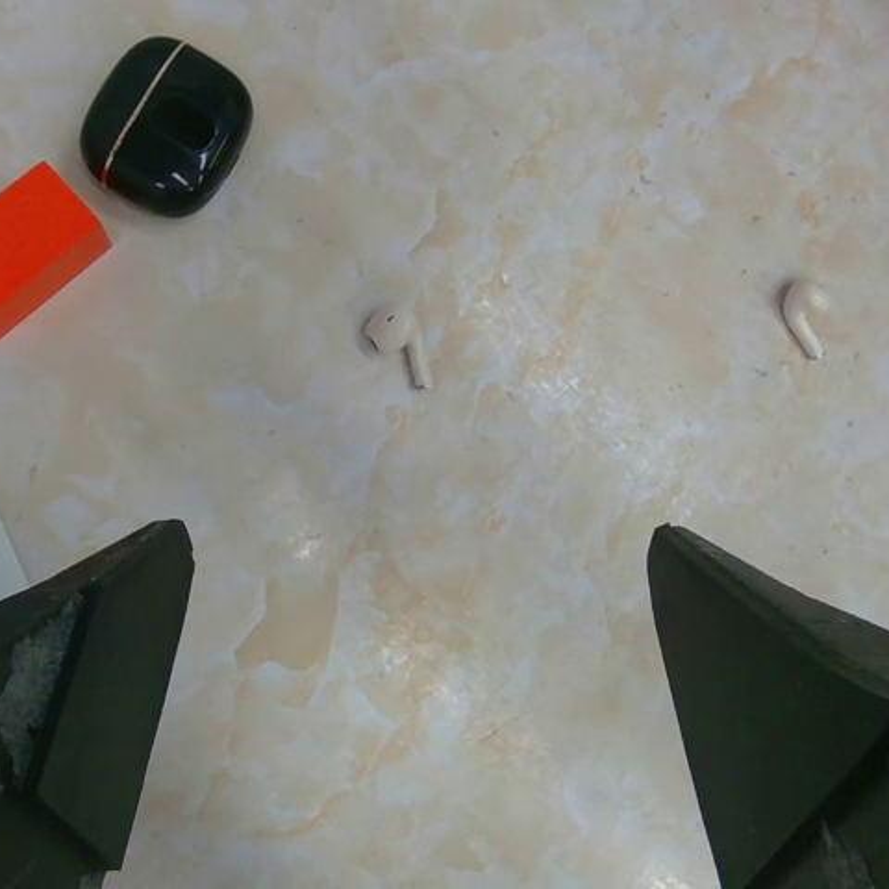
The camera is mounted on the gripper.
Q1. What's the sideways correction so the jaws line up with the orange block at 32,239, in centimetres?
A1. Roughly 11.2 centimetres to the left.

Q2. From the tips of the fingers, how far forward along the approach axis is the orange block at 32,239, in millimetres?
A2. 115 millimetres along the approach axis.

